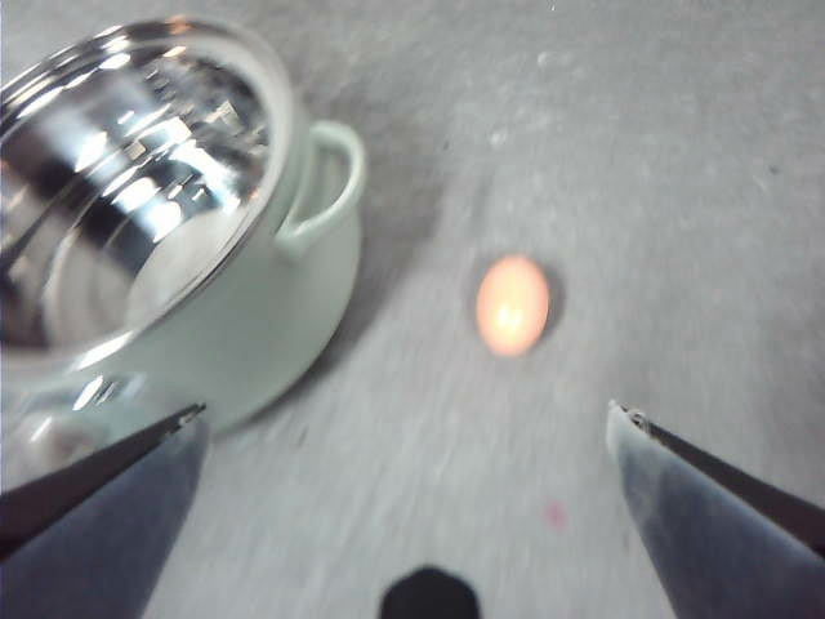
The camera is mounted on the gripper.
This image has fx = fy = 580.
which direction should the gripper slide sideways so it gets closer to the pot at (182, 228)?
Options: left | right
left
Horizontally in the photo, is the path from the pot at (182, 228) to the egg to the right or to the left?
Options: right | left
right
